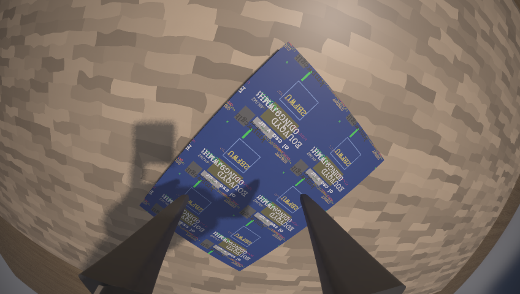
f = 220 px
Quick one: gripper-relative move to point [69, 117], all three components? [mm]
left: 191 mm, then up: 41 mm, then forward: 63 mm

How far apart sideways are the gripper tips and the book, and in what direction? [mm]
right: 14 mm

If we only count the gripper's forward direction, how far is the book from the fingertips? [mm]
about 56 mm

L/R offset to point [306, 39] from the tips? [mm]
right: 47 mm

